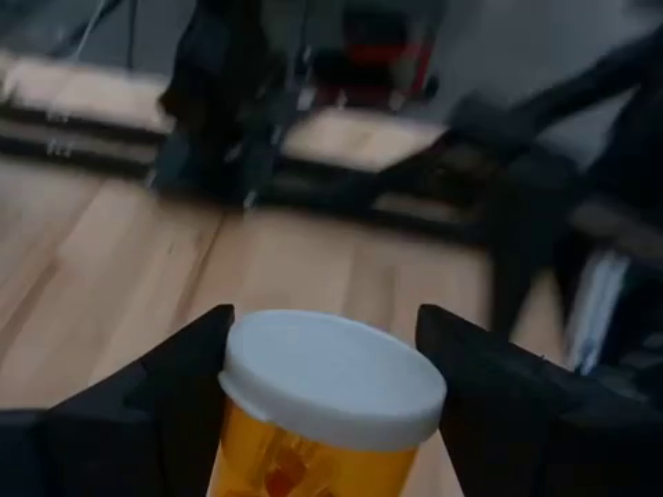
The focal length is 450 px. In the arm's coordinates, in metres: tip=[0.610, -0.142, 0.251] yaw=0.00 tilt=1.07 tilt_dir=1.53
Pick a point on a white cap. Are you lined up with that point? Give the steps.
White cap: pixel (332, 365)
Going straight down, the gripper lands at: (331, 331)
Offset right in the picture: about -0.002 m
Offset up in the picture: about -0.015 m
Picture right, in the arm's axes = (cos(yaw), sin(yaw)) = (cos(0.00), sin(0.00)) = (1.000, 0.000)
Picture up, in the arm's axes = (-sin(yaw), cos(yaw)) = (0.000, 1.000)
Move = offset right * picture right + offset up * picture up = -0.002 * (1.000, 0.000) + (-0.015) * (0.000, 1.000) = (-0.002, -0.015) m
New position = tip + move = (0.610, -0.142) + (-0.002, -0.015) = (0.608, -0.157) m
Length of the move = sqrt((-0.002)^2 + (-0.015)^2) = 0.015 m
Lined up (within 0.02 m)? 0.015 < 0.02, so yes
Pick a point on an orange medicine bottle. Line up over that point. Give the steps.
Orange medicine bottle: pixel (290, 463)
Going straight down, the gripper lands at: (331, 331)
Offset right in the picture: about -0.011 m
Offset up in the picture: about -0.034 m
Picture right, in the arm's axes = (cos(yaw), sin(yaw)) = (cos(0.00), sin(0.00)) = (1.000, 0.000)
Picture up, in the arm's axes = (-sin(yaw), cos(yaw)) = (0.000, 1.000)
Move = offset right * picture right + offset up * picture up = -0.011 * (1.000, 0.000) + (-0.034) * (0.000, 1.000) = (-0.011, -0.034) m
New position = tip + move = (0.610, -0.142) + (-0.011, -0.034) = (0.599, -0.176) m
Length of the move = sqrt((-0.011)^2 + (-0.034)^2) = 0.036 m
Already lined up (within 0.02 m)? 0.036 >= 0.02, so no
